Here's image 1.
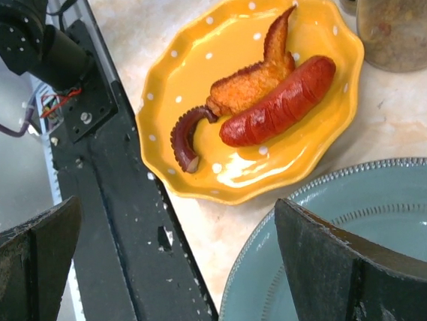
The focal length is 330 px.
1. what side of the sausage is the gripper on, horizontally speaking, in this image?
left
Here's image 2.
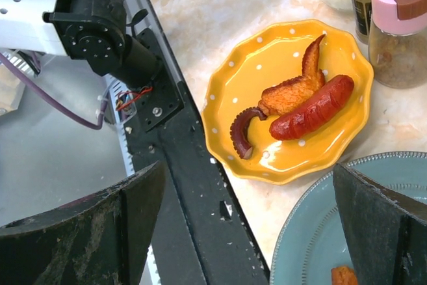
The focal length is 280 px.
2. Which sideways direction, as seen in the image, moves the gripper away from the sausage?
left
